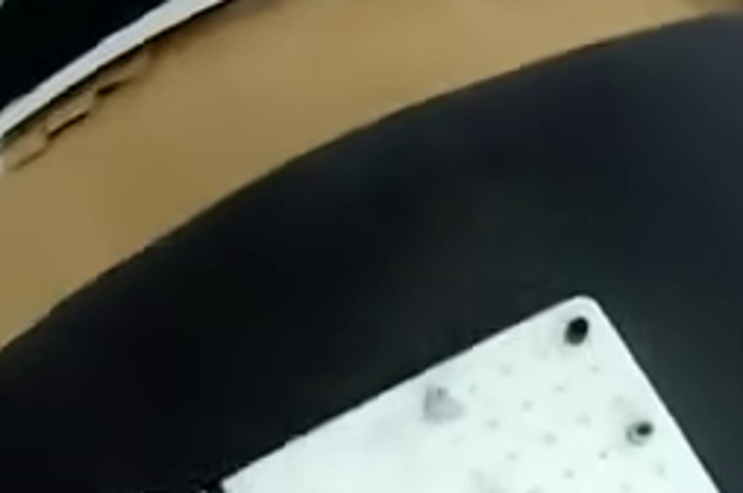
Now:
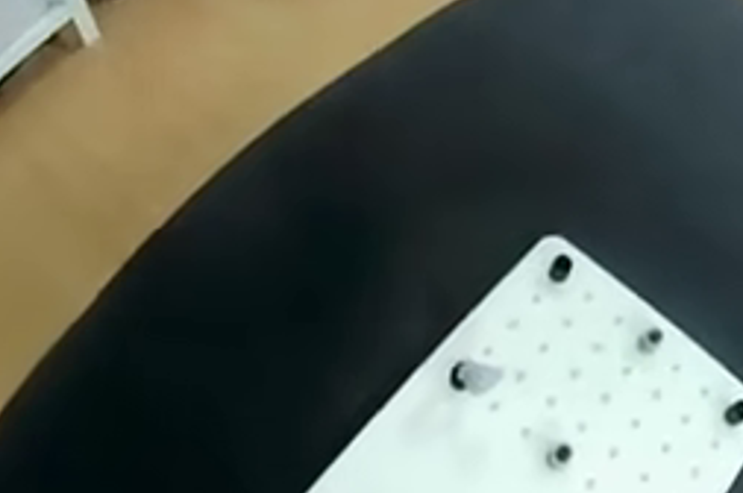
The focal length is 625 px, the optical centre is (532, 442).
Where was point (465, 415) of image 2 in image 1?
[427, 439]
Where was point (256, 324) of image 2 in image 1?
[287, 296]
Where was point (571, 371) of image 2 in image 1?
[546, 435]
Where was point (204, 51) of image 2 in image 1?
[421, 29]
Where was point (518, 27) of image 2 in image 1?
[647, 83]
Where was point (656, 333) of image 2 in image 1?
[648, 427]
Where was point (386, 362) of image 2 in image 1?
[380, 368]
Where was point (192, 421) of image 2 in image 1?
[203, 361]
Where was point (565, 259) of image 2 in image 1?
[583, 324]
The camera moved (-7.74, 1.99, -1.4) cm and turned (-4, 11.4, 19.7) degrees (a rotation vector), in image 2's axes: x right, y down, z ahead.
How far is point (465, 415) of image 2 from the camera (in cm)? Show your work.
Match in image 1: (427, 439)
Lens distortion: small
With the camera's turn undone = (427, 439) rotated by (4, -11.4, -19.7) degrees = (293, 454)
Parallax in x = 293 - 465 = -172 px
Pixels from centre = 293 - 532 = -239 px
Depth = (focal length * move right - pixels from centre * move ahead) / parallax = (625 * (-7.74) - (-239) * (-1.4)) / (-172) = (-4837.5 - 334.6) / (-172) = -5172.1 / (-172) = 30.1 cm
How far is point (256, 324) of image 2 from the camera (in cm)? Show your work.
Match in image 1: (287, 296)
Lens distortion: too large to triangulate
Estimated depth ≈ 29.9 cm
